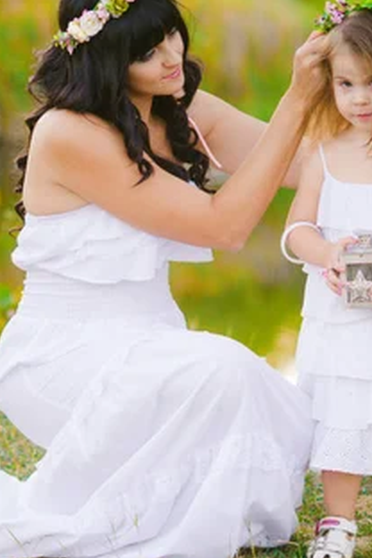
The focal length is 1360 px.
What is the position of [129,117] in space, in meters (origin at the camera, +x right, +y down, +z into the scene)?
(-0.13, -0.37, 3.14)

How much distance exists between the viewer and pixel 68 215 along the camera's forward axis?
3233mm

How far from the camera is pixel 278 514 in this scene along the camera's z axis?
3.00m

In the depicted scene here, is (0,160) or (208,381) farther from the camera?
(0,160)

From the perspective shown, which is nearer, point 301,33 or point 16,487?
point 16,487

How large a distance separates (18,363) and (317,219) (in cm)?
78

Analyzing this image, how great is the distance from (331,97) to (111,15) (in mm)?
526

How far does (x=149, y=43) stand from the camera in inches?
123

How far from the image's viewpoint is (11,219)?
28.8ft

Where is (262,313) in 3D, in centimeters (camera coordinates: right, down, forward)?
(41, 19, 735)

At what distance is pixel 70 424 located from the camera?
3050mm

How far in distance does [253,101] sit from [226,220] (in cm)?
944

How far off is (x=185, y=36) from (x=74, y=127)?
1.12 feet

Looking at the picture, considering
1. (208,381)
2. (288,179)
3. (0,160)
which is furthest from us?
(0,160)

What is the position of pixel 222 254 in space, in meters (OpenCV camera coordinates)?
(0.25, -0.16, 9.33)

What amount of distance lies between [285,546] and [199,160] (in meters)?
0.98

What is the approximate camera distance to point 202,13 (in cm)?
1278

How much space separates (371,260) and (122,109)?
2.29ft

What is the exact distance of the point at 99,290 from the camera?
3.21m

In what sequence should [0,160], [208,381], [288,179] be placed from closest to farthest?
[208,381], [288,179], [0,160]

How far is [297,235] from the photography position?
3013mm

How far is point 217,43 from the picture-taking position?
41.5 feet
